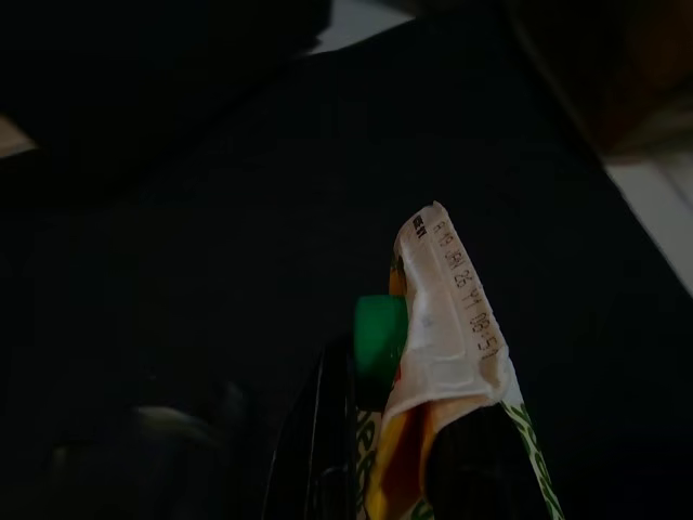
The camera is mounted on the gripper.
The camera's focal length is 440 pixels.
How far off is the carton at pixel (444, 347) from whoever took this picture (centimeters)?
~7.7 centimetres

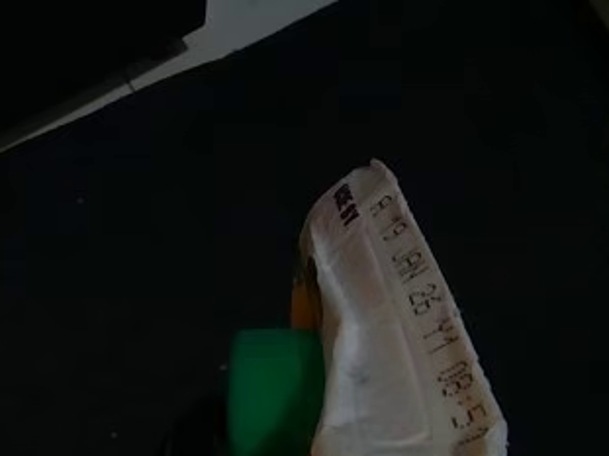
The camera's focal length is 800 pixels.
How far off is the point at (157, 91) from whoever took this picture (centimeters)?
~75.1 centimetres

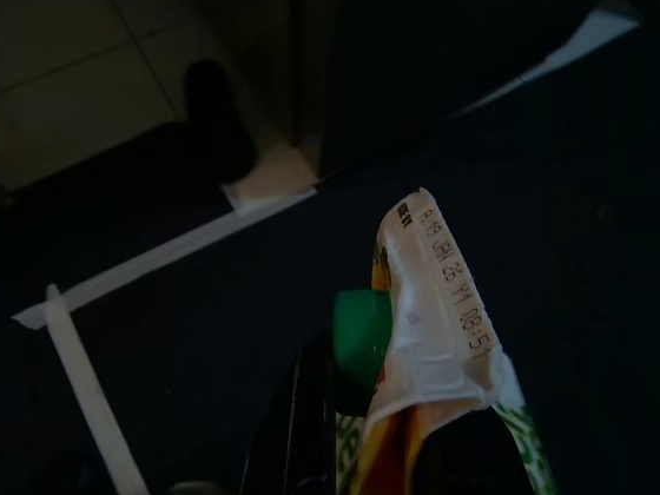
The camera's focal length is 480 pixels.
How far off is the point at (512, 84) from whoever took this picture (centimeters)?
~86.8 centimetres

